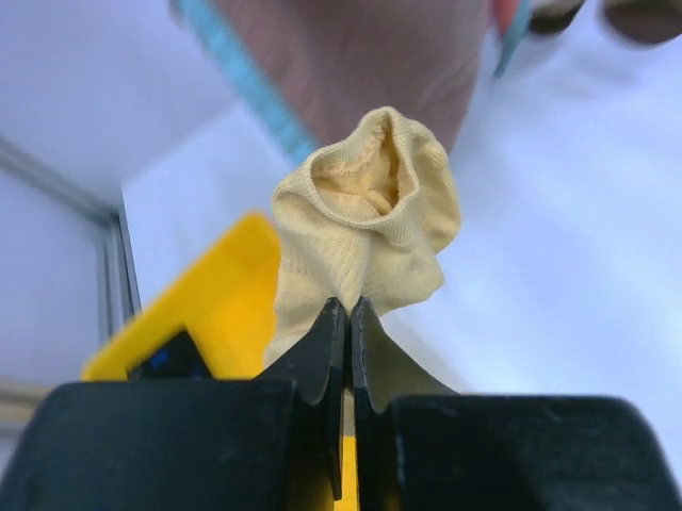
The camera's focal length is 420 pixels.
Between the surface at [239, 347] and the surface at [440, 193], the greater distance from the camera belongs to the surface at [239, 347].
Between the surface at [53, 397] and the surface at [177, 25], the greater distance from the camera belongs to the surface at [177, 25].
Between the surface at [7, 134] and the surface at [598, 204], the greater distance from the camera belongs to the surface at [7, 134].
